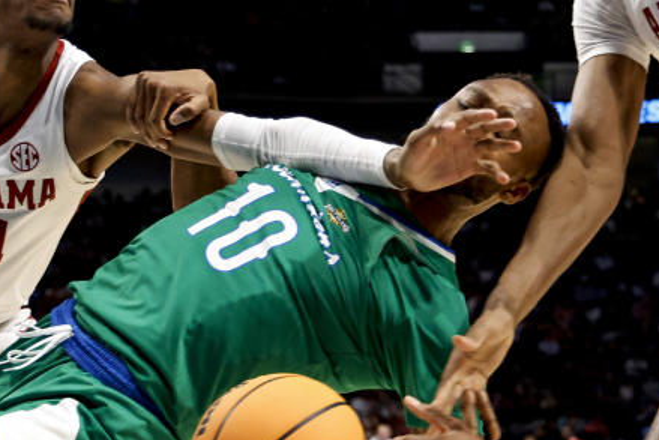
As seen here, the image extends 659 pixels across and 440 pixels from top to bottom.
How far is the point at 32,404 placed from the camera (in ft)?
9.76

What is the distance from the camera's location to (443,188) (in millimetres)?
3308

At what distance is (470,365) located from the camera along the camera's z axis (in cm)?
302

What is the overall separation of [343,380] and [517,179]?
1.99 feet

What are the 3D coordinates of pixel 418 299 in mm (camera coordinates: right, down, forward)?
(183, 165, 3165)

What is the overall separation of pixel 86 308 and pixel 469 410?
2.72ft

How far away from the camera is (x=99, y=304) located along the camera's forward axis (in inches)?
124

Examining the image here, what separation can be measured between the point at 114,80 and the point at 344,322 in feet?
4.47

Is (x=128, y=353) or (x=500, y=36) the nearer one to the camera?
(x=128, y=353)

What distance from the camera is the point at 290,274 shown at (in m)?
3.14

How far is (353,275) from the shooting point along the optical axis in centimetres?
317

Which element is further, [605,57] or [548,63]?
[548,63]

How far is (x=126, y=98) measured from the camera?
4095 millimetres

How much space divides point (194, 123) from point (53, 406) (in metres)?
1.02

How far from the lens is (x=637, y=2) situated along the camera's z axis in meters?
3.72

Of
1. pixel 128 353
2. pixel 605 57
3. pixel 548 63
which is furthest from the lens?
pixel 548 63

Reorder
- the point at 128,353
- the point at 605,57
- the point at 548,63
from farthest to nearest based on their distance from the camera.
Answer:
1. the point at 548,63
2. the point at 605,57
3. the point at 128,353

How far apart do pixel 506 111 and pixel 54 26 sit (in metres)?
1.46

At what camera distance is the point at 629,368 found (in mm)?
24785

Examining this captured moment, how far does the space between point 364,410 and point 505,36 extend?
8.88 meters

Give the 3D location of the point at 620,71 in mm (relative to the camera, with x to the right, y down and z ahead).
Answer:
(731, -373, 3830)

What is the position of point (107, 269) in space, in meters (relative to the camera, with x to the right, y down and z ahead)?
(-0.48, 0.11, 3.30)

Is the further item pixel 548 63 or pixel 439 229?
pixel 548 63
